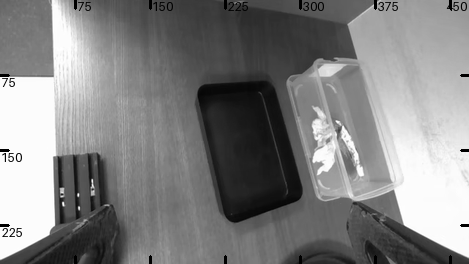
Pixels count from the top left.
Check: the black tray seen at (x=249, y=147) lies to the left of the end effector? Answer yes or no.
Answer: No
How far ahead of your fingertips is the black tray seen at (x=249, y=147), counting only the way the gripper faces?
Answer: About 38.9 centimeters
